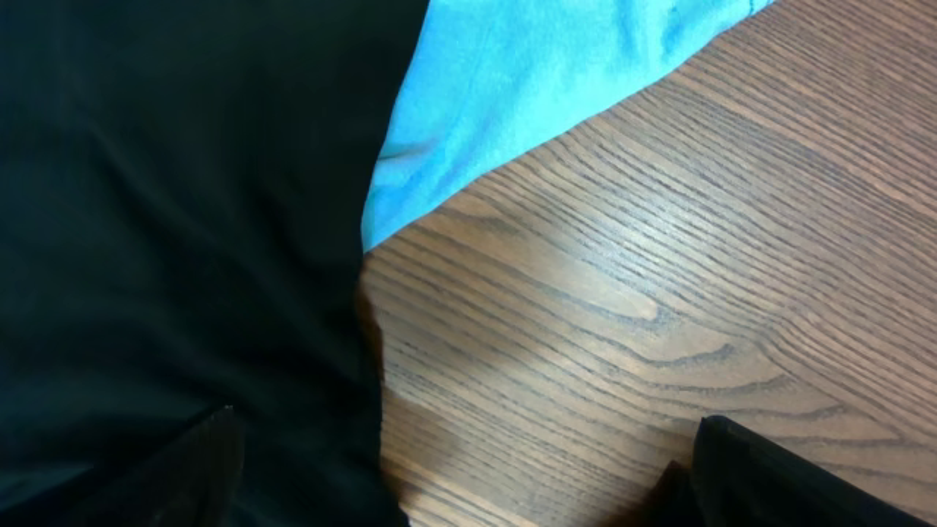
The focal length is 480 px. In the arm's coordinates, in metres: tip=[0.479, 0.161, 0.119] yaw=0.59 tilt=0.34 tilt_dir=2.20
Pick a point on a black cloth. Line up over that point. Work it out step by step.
Black cloth: at (196, 109)
Where the gripper would land: (471, 307)
Error right in the picture ≈ -0.113 m
Error up in the picture ≈ 0.083 m
Picture right, in the arm's axes = (cos(yaw), sin(yaw)) = (cos(0.59), sin(0.59)) = (0.831, 0.556)
Picture up, in the arm's axes = (-sin(yaw), cos(yaw)) = (-0.556, 0.831)
Move = error right · picture right + error up · picture up = -0.113 · (0.831, 0.556) + 0.083 · (-0.556, 0.831) = (-0.140, 0.006) m
Goal = tip + move = (0.479, 0.161) + (-0.140, 0.006) = (0.339, 0.167) m
Distance to move = √((-0.140)² + 0.006²) = 0.140 m
Lined up to begin with (within 0.02 m)? 0.140 ≥ 0.02, so no
